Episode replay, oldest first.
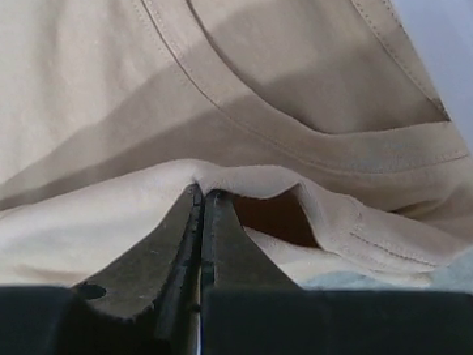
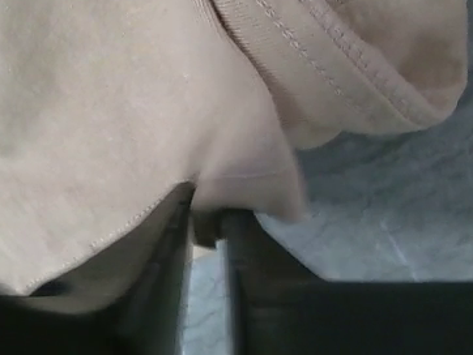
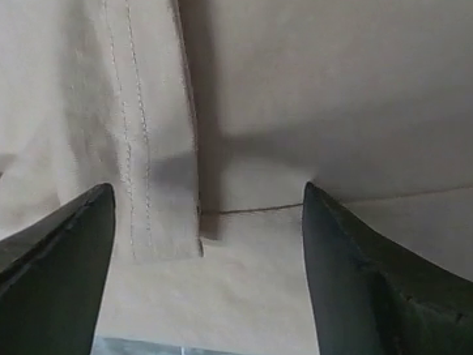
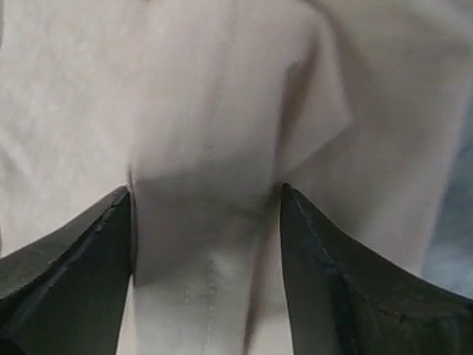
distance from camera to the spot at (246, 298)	16 cm
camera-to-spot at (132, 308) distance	17 cm
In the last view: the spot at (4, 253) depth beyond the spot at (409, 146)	6 cm
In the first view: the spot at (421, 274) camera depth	22 cm
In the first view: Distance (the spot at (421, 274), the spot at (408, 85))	8 cm
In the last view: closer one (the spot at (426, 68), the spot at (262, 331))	The spot at (426, 68)
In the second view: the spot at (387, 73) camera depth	10 cm
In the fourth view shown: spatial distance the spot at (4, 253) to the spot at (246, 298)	9 cm
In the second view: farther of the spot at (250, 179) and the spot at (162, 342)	The spot at (250, 179)
